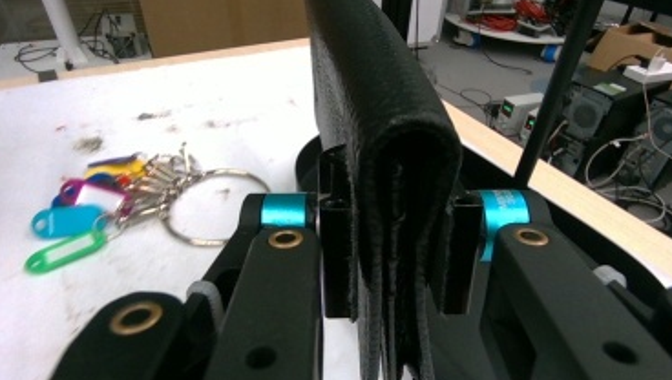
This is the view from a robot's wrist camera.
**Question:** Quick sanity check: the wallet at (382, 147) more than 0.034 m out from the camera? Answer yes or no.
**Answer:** yes

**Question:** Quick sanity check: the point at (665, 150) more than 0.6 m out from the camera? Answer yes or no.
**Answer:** yes

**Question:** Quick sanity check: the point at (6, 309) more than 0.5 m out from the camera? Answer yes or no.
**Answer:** no

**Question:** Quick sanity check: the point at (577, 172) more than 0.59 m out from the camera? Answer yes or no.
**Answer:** yes

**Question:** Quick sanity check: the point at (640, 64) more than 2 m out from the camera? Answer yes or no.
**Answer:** no

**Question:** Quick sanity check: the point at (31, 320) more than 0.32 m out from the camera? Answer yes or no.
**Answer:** no

